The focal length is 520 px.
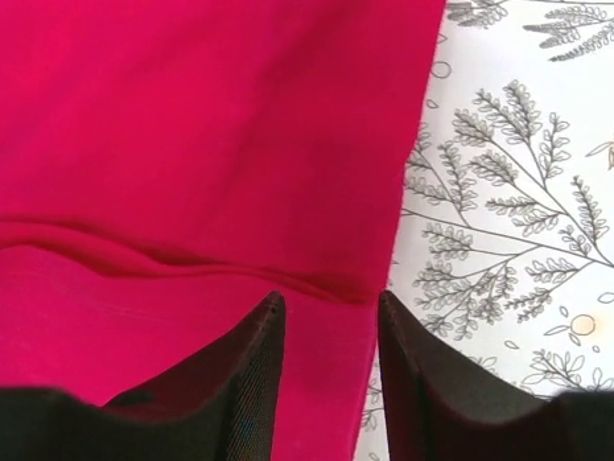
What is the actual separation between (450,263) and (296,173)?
67 mm

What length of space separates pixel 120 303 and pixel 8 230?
50mm

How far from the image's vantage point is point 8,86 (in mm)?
188

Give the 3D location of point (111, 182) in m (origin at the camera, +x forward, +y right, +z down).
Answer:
(0.193, -0.071, -0.017)

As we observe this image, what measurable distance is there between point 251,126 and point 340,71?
0.035m

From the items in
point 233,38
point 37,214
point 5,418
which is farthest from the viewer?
point 37,214

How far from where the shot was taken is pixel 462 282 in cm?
19.5

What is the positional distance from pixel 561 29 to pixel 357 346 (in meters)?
0.133

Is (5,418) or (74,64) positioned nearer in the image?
(5,418)

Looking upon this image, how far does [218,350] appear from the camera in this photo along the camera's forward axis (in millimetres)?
99

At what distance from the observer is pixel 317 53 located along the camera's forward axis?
171mm

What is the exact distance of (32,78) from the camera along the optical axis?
185mm

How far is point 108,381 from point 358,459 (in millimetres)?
112

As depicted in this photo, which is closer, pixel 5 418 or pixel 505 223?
pixel 5 418

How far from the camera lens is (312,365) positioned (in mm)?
206

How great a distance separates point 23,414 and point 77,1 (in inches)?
6.95

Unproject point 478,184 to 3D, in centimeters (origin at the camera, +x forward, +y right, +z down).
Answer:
(18.4, 6.2, -1.7)

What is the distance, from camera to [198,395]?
0.248 ft

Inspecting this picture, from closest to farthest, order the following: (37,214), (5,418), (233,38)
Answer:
(5,418) < (233,38) < (37,214)

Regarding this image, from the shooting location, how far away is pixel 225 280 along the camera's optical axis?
0.650ft

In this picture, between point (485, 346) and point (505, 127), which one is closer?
point (505, 127)

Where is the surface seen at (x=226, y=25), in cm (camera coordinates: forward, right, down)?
(17.2, -2.6, -6.7)

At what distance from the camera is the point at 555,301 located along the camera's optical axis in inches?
7.53
